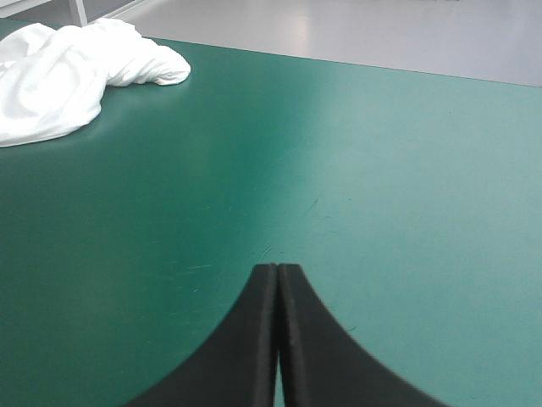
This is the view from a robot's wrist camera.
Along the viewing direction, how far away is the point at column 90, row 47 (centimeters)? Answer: Around 62 centimeters.
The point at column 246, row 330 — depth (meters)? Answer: The point at column 246, row 330 sits about 0.08 meters away.
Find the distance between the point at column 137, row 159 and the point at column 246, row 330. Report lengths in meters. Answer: About 0.45 meters, straight-line.
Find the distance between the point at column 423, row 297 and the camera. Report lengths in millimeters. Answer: The camera is 348 millimeters from the point at column 423, row 297.
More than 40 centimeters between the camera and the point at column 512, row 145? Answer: Yes
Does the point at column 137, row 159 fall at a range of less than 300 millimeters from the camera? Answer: No
